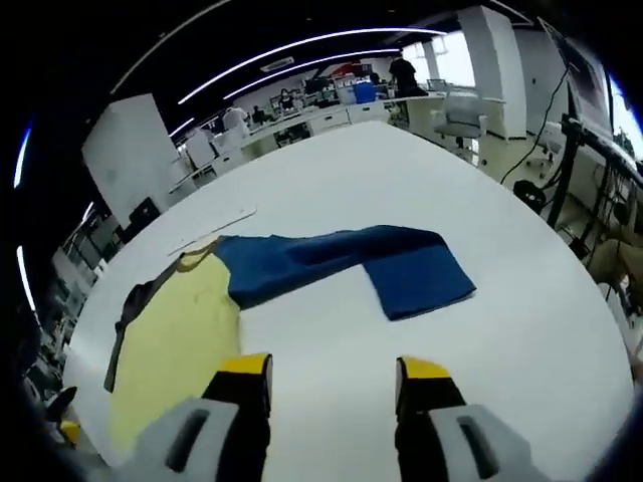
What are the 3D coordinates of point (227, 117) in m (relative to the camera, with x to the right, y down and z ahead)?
(-2.017, -2.760, 3.090)

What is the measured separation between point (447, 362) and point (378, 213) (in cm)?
21.7

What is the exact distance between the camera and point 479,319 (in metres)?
0.145

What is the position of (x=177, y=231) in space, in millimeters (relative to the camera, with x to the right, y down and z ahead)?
(-502, -90, 556)

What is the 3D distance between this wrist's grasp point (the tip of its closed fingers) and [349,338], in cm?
5.1

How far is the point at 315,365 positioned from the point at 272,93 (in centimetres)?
646.0

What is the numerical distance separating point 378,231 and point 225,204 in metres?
0.486

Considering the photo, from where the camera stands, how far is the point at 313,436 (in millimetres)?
120

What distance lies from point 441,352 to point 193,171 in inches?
109.76

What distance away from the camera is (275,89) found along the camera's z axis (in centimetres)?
429.6

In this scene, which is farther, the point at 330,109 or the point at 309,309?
the point at 330,109

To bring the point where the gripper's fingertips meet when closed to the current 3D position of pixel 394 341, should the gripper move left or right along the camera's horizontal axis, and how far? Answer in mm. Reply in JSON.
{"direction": "right", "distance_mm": 41}

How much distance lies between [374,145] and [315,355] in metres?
0.556

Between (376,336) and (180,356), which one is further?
(180,356)

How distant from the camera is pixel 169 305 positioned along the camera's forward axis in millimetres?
282

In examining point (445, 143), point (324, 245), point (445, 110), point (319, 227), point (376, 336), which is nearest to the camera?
point (376, 336)

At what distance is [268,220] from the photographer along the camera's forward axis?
374 millimetres

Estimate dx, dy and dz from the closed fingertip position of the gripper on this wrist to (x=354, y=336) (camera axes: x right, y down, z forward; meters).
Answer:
(0.009, 0.013, 0.048)

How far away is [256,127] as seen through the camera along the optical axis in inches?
167.57

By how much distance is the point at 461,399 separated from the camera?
0.195 ft

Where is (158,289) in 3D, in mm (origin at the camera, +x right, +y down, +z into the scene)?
(-364, 65, 334)

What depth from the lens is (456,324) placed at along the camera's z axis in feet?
0.495

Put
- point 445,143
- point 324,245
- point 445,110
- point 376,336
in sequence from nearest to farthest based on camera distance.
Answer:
point 376,336
point 324,245
point 445,110
point 445,143

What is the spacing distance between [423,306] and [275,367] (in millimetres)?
145

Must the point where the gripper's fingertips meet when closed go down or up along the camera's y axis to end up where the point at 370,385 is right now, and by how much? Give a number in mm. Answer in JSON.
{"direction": "down", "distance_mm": 42}

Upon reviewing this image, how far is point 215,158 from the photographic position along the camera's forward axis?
193.4 cm

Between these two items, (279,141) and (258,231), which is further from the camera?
(279,141)
